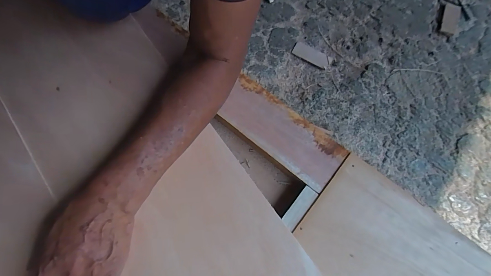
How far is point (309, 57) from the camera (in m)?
0.531
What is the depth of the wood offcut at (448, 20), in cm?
56.1
